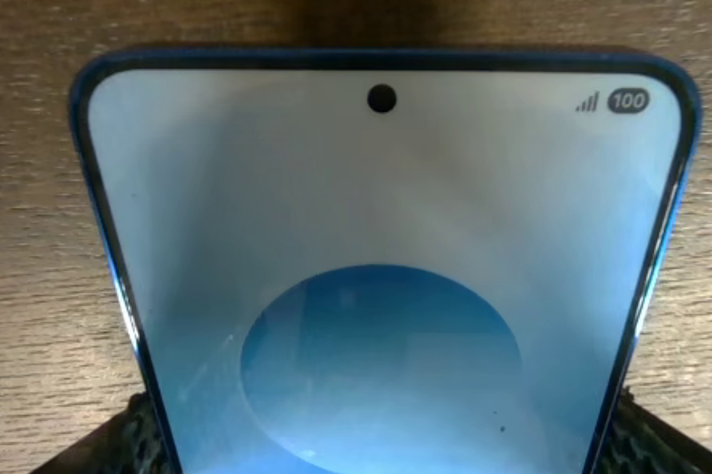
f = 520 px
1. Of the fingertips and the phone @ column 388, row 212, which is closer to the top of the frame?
the phone @ column 388, row 212
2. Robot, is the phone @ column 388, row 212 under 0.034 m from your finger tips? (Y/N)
N
